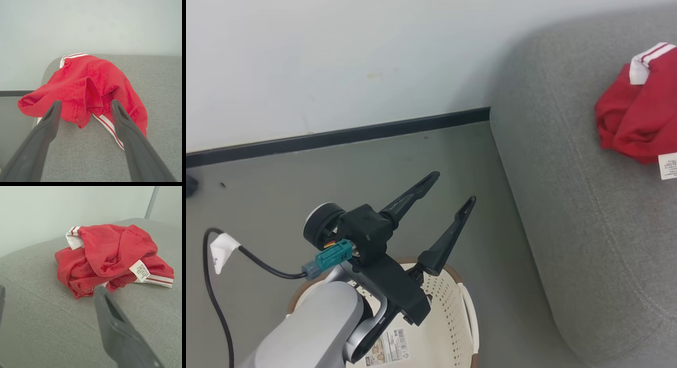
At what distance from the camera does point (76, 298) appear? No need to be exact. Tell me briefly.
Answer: Estimated at 432 mm.
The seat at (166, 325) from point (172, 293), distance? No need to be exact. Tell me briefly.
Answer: Looks like 115 mm.
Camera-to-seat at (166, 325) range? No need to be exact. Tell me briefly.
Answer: Maybe 428 mm.
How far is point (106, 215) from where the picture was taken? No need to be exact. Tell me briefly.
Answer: Estimated at 1181 mm.
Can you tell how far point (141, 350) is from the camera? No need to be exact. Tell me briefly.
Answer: I'd estimate 90 mm.
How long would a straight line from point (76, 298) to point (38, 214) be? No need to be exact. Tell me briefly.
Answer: Looks like 371 mm.
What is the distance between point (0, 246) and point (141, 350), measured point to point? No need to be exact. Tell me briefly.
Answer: approx 580 mm
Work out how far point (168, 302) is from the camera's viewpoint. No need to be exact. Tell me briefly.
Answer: Around 486 mm.
